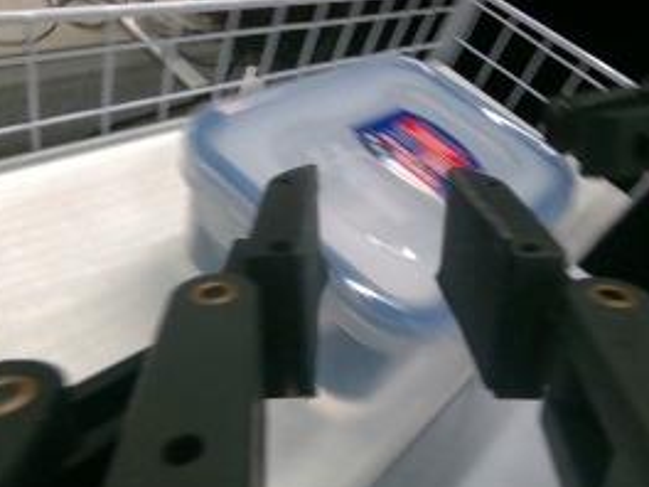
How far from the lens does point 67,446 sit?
63mm

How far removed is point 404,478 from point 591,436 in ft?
1.047

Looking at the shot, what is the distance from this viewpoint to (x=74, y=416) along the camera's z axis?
67 millimetres

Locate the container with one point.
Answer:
(379,190)

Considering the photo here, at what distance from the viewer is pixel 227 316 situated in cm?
7.2

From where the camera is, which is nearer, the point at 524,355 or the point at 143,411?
the point at 143,411

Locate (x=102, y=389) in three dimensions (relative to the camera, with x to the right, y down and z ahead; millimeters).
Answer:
(-29, 19, 71)

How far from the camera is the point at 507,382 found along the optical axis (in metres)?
0.091

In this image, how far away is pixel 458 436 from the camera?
397 millimetres

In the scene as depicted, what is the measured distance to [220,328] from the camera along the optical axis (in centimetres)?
6.9

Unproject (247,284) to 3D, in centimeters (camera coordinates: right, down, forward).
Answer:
(-1.1, 0.6, 7.9)

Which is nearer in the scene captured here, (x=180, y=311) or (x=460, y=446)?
(x=180, y=311)

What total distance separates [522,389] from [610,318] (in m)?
0.026

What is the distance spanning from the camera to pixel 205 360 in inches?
2.51

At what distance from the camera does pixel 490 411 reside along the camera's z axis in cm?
42.1
